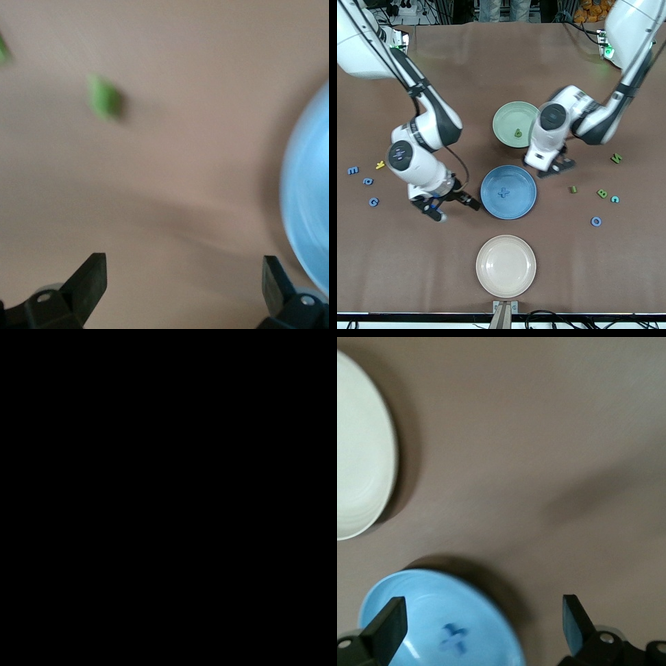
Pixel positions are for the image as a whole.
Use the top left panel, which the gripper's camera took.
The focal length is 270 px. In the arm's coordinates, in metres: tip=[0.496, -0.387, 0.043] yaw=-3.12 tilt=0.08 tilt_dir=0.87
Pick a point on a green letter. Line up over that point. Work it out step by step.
Green letter: at (103, 96)
Spot straight below the gripper: (192, 235)
Offset right in the picture ≈ -0.063 m
Offset up in the picture ≈ 0.110 m
Picture right, in the arm's axes = (cos(yaw), sin(yaw)) = (cos(-3.12), sin(-3.12)) = (-1.000, -0.022)
Picture up, in the arm's axes = (-sin(yaw), cos(yaw)) = (0.022, -1.000)
Move = offset right * picture right + offset up * picture up = -0.063 * (-1.000, -0.022) + 0.110 * (0.022, -1.000) = (0.065, -0.109) m
Goal = tip + move = (0.496, -0.387) + (0.065, -0.109) = (0.561, -0.496) m
Distance to move = sqrt(0.065^2 + (-0.109)^2) = 0.127 m
Already lined up (within 0.02 m)? 0.127 >= 0.02, so no
